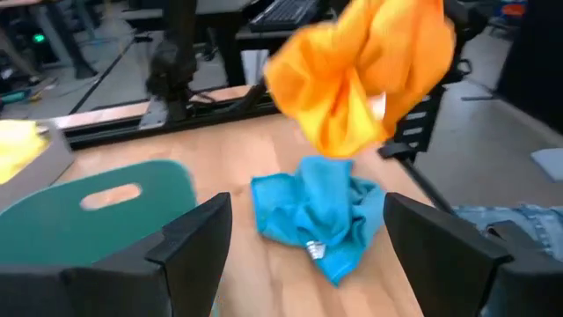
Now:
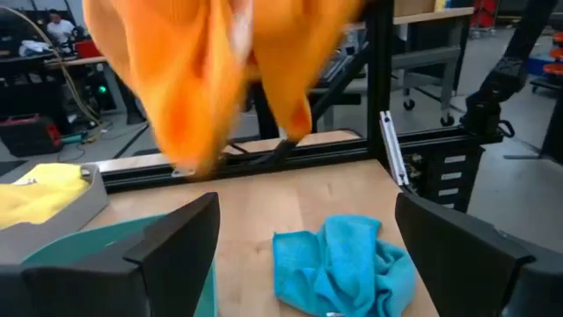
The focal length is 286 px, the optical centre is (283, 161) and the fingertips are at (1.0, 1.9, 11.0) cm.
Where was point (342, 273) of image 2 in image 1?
[319, 207]
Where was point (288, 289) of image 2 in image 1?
[269, 225]
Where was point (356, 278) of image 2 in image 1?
[333, 210]
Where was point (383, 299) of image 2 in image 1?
[358, 225]
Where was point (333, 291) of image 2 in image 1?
[312, 222]
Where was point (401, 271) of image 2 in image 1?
[373, 201]
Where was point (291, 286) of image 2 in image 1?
[272, 223]
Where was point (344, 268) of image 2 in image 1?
[321, 202]
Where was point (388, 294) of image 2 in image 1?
[362, 220]
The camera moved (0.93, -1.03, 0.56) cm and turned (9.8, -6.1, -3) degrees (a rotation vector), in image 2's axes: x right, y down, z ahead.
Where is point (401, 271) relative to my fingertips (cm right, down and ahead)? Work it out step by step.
Match in image 1: (373, 201)
Lens distortion: small, but the shift is too small to rely on once the turn is undone
Estimated depth ≈ 30.8 cm
Right of the camera ≈ 12.8 cm
Down from the camera ≈ 12.0 cm
Offset = (right, down, depth) - fingertips = (12.8, 12.0, 30.8) - (1.0, 1.9, 11.0) = (11.8, 10.1, 19.8) cm
Between the fingers? no
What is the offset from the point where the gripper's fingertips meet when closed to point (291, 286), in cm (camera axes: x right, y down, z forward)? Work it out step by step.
Match in image 1: (272, 223)
Lens distortion: small
Without the rotation = (272, 223) rotated by (-9.8, 6.1, 3) degrees = (298, 277)
Disparity in y = 277 - 286 = -9 px, too small to triangulate
Estimated depth ≈ 33.6 cm
Right of the camera = (x - centre x) * depth / focal length = (291 - 283) * 33.6 / 286 = 0.9 cm
Down from the camera = (y - centre y) * depth / focal length = (286 - 161) * 33.6 / 286 = 14.7 cm
Offset = (right, down, depth) - fingertips = (0.9, 14.7, 33.6) - (1.0, 1.9, 11.0) = (-0.1, 12.8, 22.6) cm
Between the fingers? no
